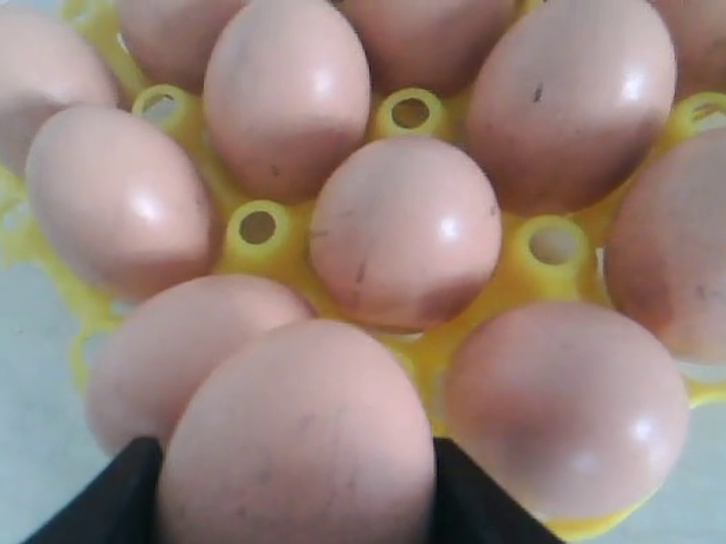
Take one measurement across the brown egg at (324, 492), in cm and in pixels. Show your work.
Real size ≈ 3.9 cm
Edges: (158, 492), (432, 492)
Apparent size = 432 − 158 = 274 px
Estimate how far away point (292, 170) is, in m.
0.169
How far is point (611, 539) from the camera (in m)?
0.174
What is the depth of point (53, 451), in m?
0.206
